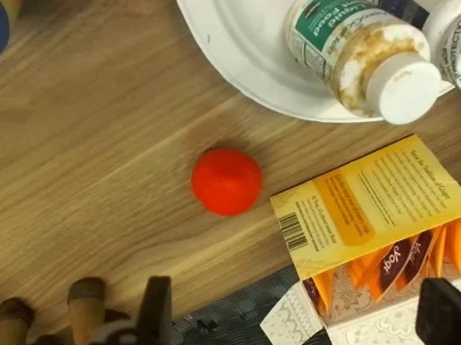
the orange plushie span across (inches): 1.8
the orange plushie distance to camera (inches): 10.9
